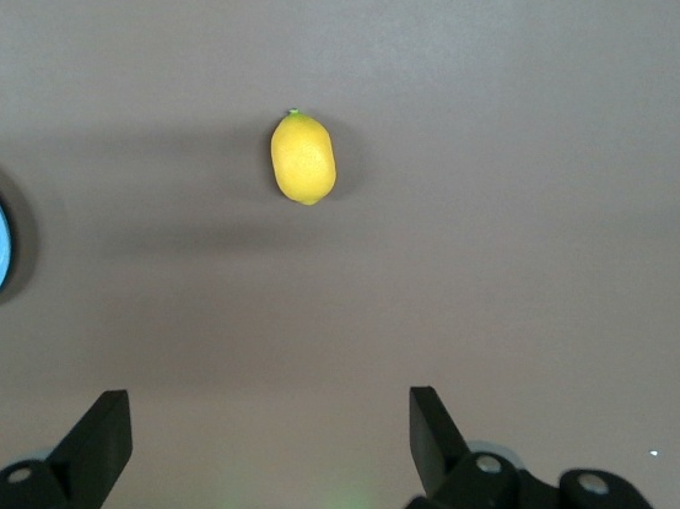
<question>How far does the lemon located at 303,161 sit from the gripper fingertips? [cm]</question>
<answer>30.4</answer>
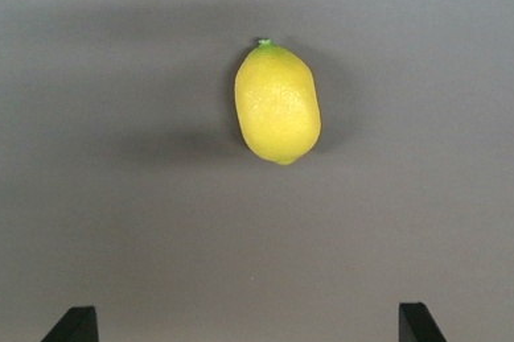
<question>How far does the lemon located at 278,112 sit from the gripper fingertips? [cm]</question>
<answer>20.6</answer>
